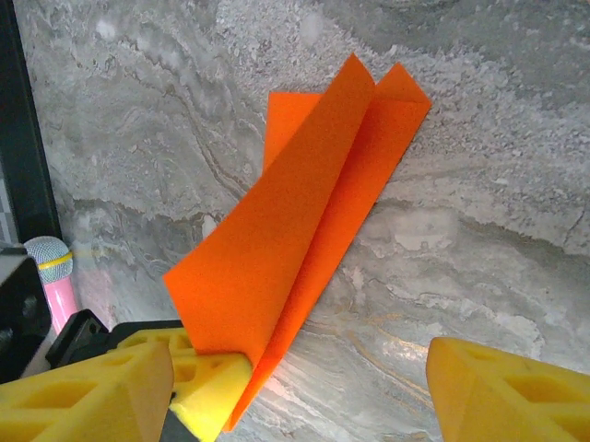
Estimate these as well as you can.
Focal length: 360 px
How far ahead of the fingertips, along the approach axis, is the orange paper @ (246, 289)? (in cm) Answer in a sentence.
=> Depth-wise, along the approach, the orange paper @ (246, 289) lies in front of the fingers by 5 cm.
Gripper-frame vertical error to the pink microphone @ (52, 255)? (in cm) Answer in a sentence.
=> The up/down offset of the pink microphone @ (52, 255) from the tool axis, in the gripper frame, is 13 cm down.
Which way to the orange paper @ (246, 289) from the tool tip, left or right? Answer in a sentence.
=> To line up with the orange paper @ (246, 289), the gripper must shift left.
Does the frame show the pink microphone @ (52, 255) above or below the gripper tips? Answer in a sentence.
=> The pink microphone @ (52, 255) appears above the gripper tips in the frame.
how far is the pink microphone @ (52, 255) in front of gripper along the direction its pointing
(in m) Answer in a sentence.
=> The approach-axis offset between the TCP and the pink microphone @ (52, 255) is 0.27 m.
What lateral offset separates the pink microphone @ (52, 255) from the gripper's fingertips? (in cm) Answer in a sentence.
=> The left/right displacement of the pink microphone @ (52, 255) relative to the tool tip is 27 cm left.
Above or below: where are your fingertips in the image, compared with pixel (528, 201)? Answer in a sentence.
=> In the image, the fingertips are below pixel (528, 201).
